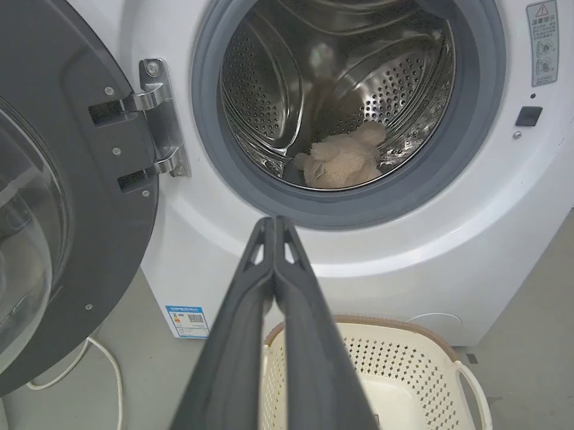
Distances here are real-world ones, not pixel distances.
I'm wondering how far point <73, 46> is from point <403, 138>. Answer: roughly 61.4 centimetres
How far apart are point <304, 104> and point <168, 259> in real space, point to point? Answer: Estimated: 46.9 centimetres.
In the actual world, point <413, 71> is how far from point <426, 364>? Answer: Close to 59.8 centimetres.
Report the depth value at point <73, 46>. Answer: Close to 22.4 centimetres.
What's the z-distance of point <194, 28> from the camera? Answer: Roughly 28.0 centimetres.
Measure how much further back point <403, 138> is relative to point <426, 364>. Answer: by 17.2 centimetres
